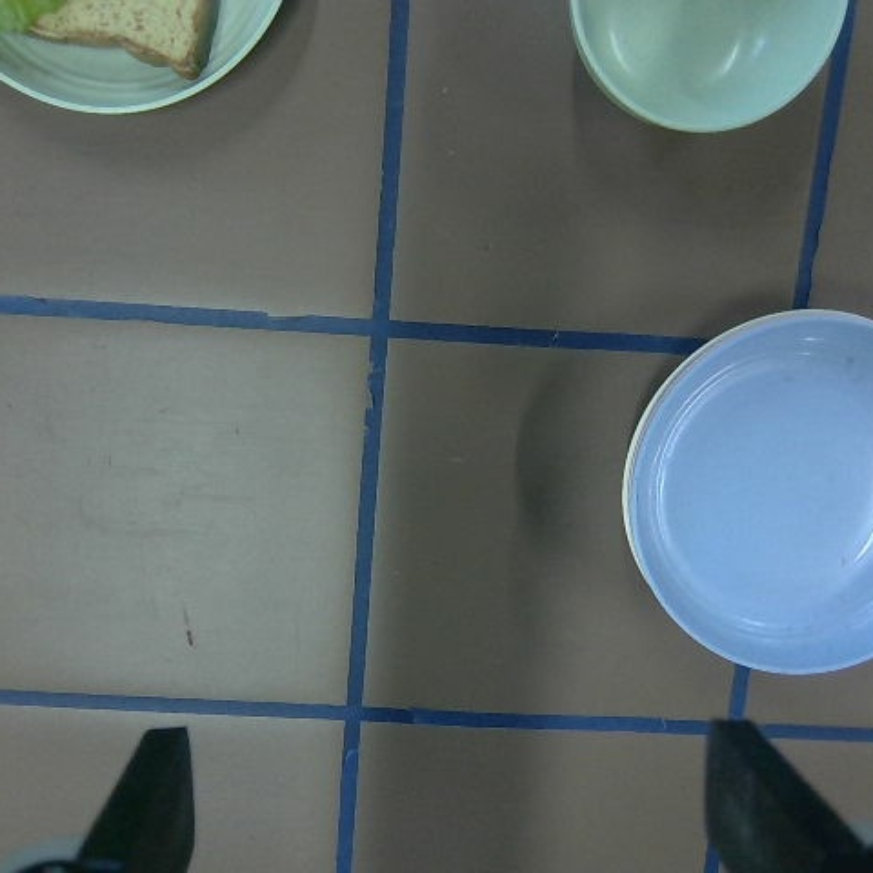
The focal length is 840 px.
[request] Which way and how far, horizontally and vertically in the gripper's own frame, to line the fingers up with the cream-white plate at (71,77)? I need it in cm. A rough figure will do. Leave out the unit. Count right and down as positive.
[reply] (-18, -22)
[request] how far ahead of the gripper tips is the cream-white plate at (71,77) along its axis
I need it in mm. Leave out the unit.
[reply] 314
